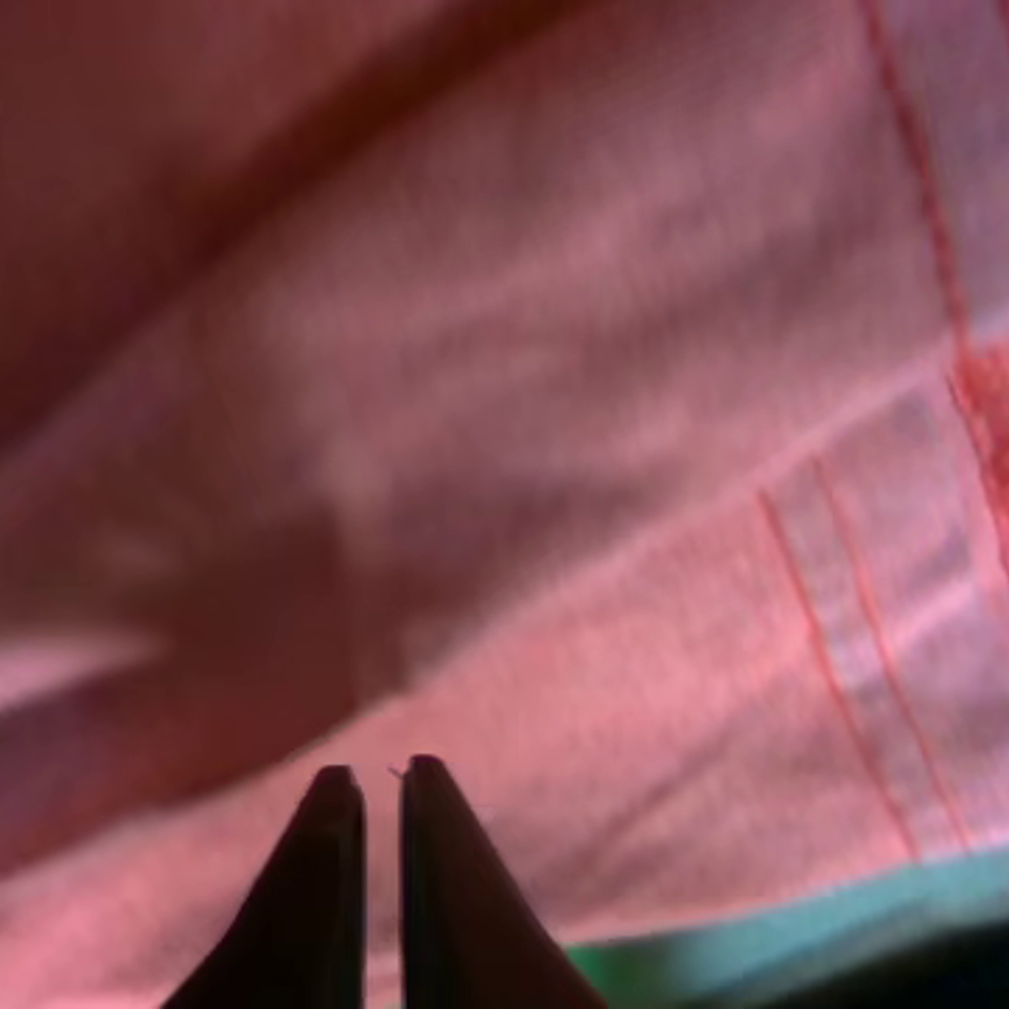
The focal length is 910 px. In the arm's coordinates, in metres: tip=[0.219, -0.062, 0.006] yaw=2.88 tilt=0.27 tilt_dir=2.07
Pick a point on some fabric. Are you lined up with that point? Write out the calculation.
Fabric: pixel (332, 362)
Spot straight below the gripper: (342, 686)
Offset right in the image: about 0.000 m
Offset up in the image: about 0.044 m
Image right, in the arm's axes = (cos(yaw), sin(yaw)) = (cos(2.88), sin(2.88)) = (-0.966, 0.259)
Image up, in the arm's axes = (-sin(yaw), cos(yaw)) = (-0.259, -0.966)
Move = offset right * image right + offset up * image up = 0.000 * (-0.966, 0.259) + 0.044 * (-0.259, -0.966) = (-0.011, -0.043) m
Goal = tip + move = (0.219, -0.062) + (-0.011, -0.043) = (0.208, -0.105) m
Length of the move = sqrt((-0.011)^2 + (-0.043)^2) = 0.044 m
Lined up (within 0.02 m)? 0.044 >= 0.02, so no
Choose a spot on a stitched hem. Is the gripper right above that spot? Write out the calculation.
Stitched hem: pixel (1004, 477)
Spot straight below the gripper: (342, 686)
Offset right in the image: about 0.081 m
Offset up in the image: about 0.023 m
Image right, in the arm's axes = (cos(yaw), sin(yaw)) = (cos(2.88), sin(2.88)) = (-0.966, 0.259)
Image up, in the arm's axes = (-sin(yaw), cos(yaw)) = (-0.259, -0.966)
Move = offset right * image right + offset up * image up = 0.081 * (-0.966, 0.259) + 0.023 * (-0.259, -0.966) = (-0.084, -0.001) m
Goal = tip + move = (0.219, -0.062) + (-0.084, -0.001) = (0.135, -0.063) m
Length of the move = sqrt((-0.084)^2 + (-0.001)^2) = 0.084 m
Lined up (within 0.02 m)? 0.084 >= 0.02, so no
